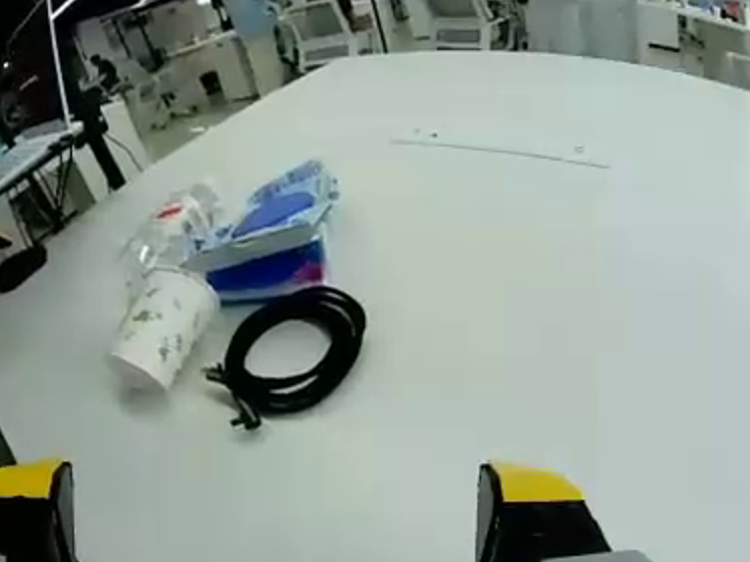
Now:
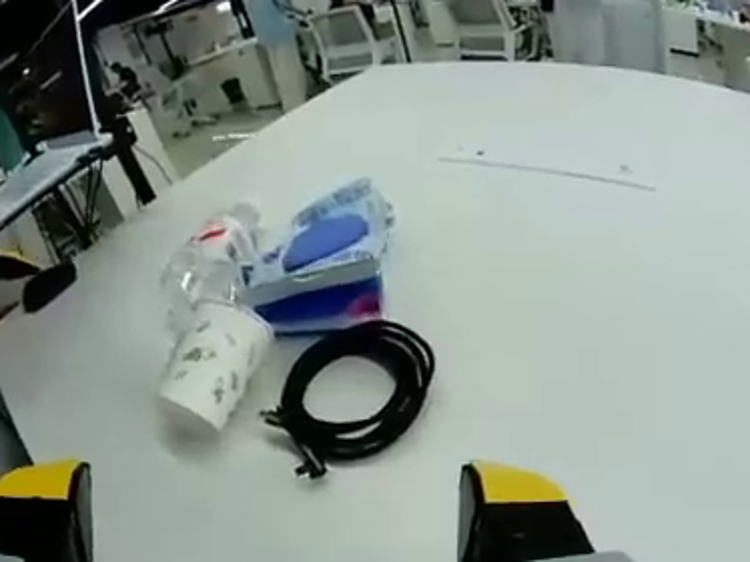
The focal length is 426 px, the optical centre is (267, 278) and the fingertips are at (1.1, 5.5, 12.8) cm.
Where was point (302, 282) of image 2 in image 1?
[243, 248]
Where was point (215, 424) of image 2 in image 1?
[161, 381]
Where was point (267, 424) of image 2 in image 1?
[209, 380]
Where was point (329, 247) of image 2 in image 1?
[274, 218]
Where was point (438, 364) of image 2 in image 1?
[370, 324]
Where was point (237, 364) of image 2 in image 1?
[182, 326]
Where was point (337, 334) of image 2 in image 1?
[280, 300]
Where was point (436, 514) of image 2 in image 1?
[366, 466]
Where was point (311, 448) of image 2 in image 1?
[248, 402]
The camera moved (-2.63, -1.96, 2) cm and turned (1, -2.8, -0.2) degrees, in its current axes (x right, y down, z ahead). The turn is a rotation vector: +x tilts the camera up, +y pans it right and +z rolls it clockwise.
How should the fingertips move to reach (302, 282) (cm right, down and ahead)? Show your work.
Match in image 1: (243, 248)
Lens distortion: small
Corrected for the turn = (243, 248) rotated by (-1, 2.8, 0.2) degrees = (264, 255)
Shift in x = 264 - 302 = -38 px
Pixels from centre = 264 - 267 = -3 px
Depth = (focal length * move right - pixels from centre * move ahead) / shift = (426 * (-2.63) - (-3) * 2) / (-38) = (-1120.38 - (-6)) / (-38) = -1114.38 / (-38) = 29.3 cm
Right of the camera = (x - centre x) * depth / focal length = (302 - 267) * 29.3 / 426 = 2.4 cm
Down from the camera = (y - centre y) * depth / focal length = (282 - 278) * 29.3 / 426 = 0.3 cm
Offset = (right, down, depth) - fingertips = (2.4, 0.3, 29.3) - (1.1, 5.5, 12.8) = (1.3, -5.2, 16.5) cm
Between the fingers? no
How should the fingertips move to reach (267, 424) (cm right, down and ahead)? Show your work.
Match in image 1: (209, 380)
Lens distortion: small
Corrected for the turn = (209, 380) rotated by (-1, 2.8, 0.2) degrees = (230, 387)
Shift in x = 230 - 267 = -37 px
Pixels from centre = 230 - 267 = -37 px
Depth = (focal length * move right - pixels from centre * move ahead) / shift = (426 * (-2.63) - (-37) * 2) / (-37) = (-1120.38 - (-74)) / (-37) = -1046.38 / (-37) = 28.3 cm
Right of the camera ≈ 0.0 cm
Down from the camera ≈ 10.2 cm
Offset = (right, down, depth) - fingertips = (0.0, 10.2, 28.3) - (1.1, 5.5, 12.8) = (-1.1, 4.7, 15.5) cm
Between the fingers? no
